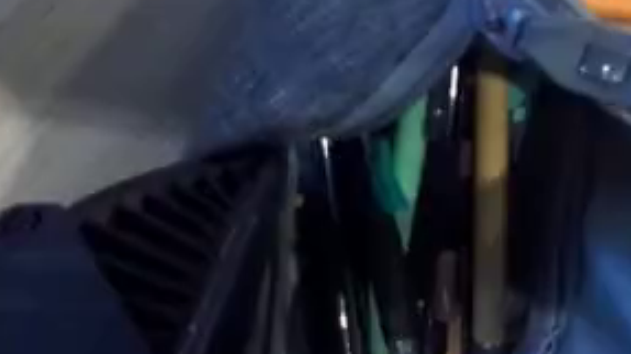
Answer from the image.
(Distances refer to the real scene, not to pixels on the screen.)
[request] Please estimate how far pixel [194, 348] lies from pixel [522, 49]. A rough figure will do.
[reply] roughly 0.11 m
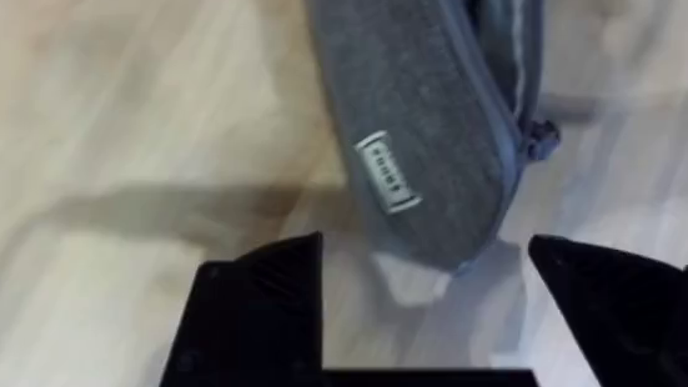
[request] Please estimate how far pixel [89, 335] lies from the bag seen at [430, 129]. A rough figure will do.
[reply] roughly 0.19 m
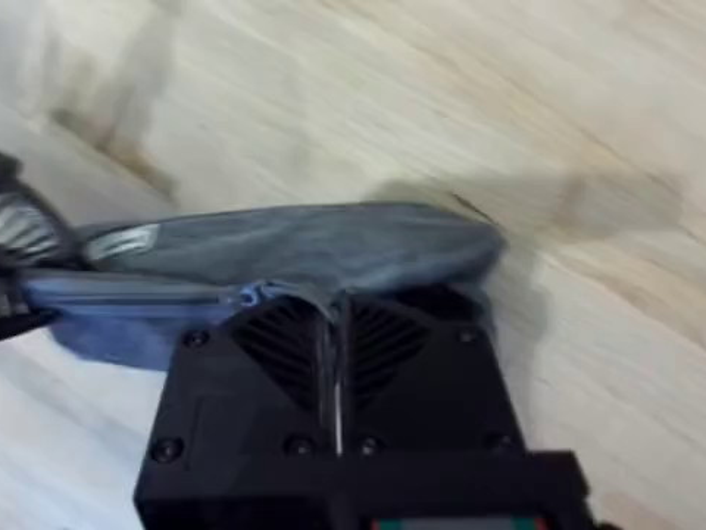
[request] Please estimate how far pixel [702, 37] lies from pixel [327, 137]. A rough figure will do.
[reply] roughly 0.20 m
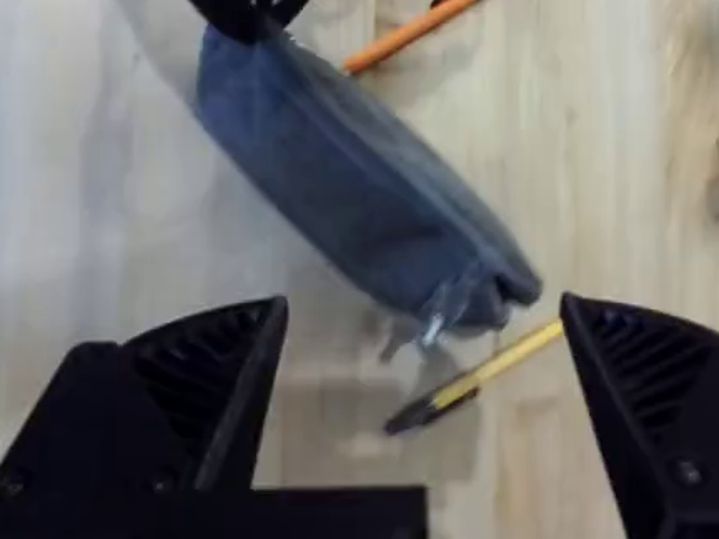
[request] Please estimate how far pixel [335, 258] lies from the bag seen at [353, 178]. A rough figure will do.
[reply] roughly 0.07 m
